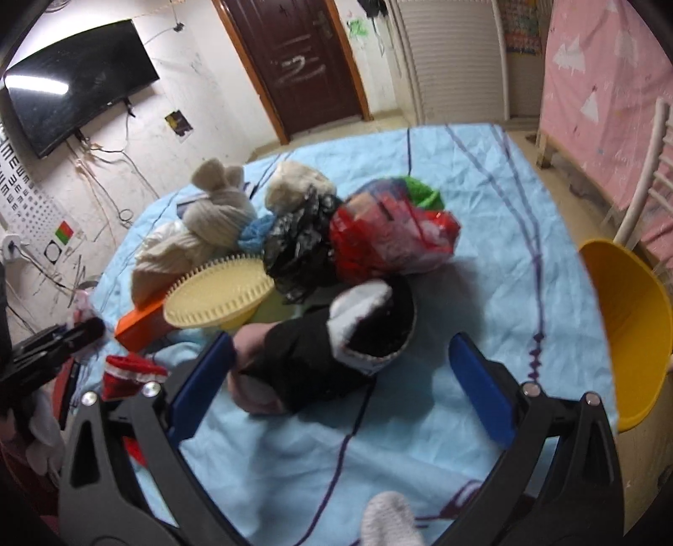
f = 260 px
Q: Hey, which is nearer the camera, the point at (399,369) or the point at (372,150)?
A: The point at (399,369).
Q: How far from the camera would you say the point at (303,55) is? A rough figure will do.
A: 1659 millimeters.
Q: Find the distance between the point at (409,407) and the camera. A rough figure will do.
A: 101 millimeters.
